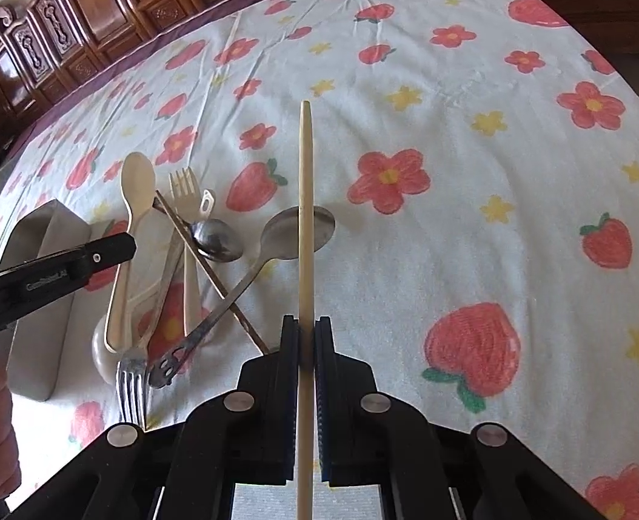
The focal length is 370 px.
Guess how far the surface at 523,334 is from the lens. I'd say 16.5cm.
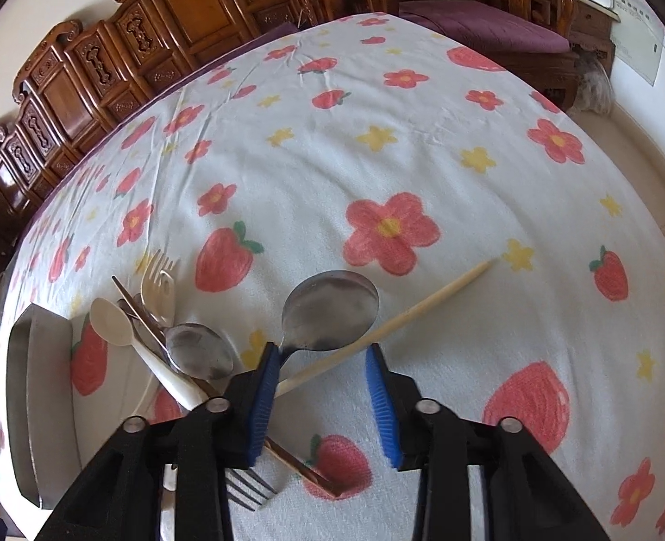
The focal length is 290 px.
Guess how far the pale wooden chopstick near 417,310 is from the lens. I'd say 13.5cm.
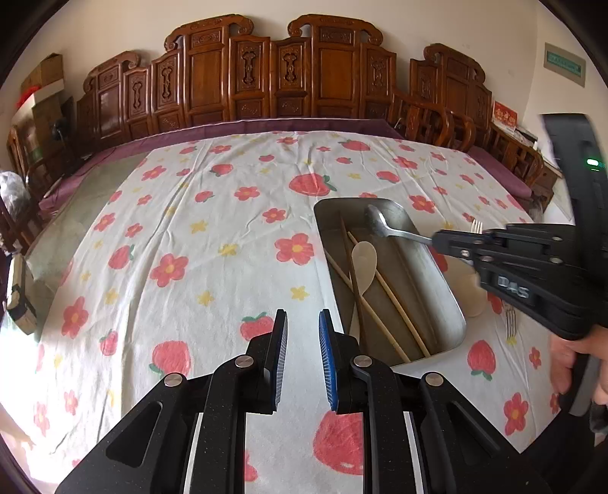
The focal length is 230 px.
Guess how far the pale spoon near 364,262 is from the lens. I'd say 26.3cm.
